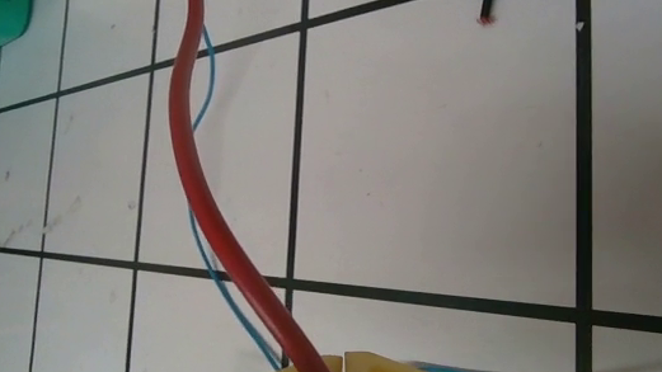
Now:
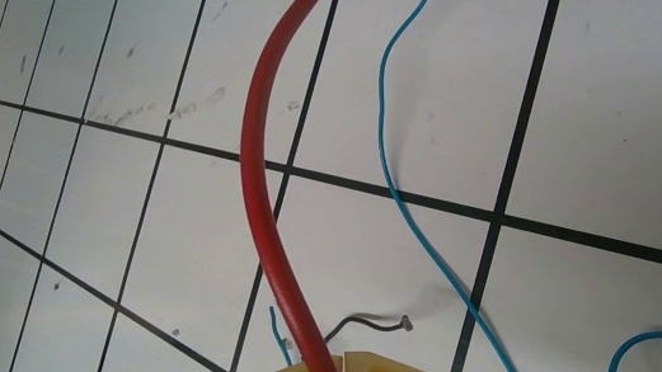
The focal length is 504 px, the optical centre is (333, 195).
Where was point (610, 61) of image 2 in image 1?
[347, 123]
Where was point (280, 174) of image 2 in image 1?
[130, 271]
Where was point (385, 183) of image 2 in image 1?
[205, 265]
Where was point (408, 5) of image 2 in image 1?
[201, 97]
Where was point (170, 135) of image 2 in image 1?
[46, 248]
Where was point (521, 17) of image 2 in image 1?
[281, 94]
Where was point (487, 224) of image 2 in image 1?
[283, 290]
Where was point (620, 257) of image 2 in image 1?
[381, 303]
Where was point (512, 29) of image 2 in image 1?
[276, 106]
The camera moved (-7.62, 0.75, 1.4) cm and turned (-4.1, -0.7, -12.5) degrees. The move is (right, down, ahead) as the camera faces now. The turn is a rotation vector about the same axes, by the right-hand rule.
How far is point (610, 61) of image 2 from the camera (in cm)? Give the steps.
Match in image 1: (347, 123)
Lens distortion: small
With the camera's turn undone = (347, 123) rotated by (4.1, 0.7, 12.5) degrees = (373, 91)
Shift in x = 373 − 610 = -237 px
Pixels from centre = 373 − 333 = 40 px
Depth = (focal length × move right − pixels from centre × move ahead) / shift = (504 × (-7.62) − 40 × 1.4) / (-237) = (-3840.48 − 56) / (-237) = -3896.48 / (-237) = 16.4 cm
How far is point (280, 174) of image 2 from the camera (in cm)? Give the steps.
Match in image 1: (130, 271)
Lens distortion: small
With the camera's turn undone = (130, 271) rotated by (4.1, 0.7, 12.5) degrees = (130, 190)
Shift in x = 130 − 280 = -150 px
Pixels from centre = 130 − 333 = -203 px
Depth = (focal length × move right − pixels from centre × move ahead) / shift = (504 × (-7.62) − (-203) × 1.4) / (-150) = (-3840.48 − (-284.2)) / (-150) = -3556.28 / (-150) = 23.7 cm
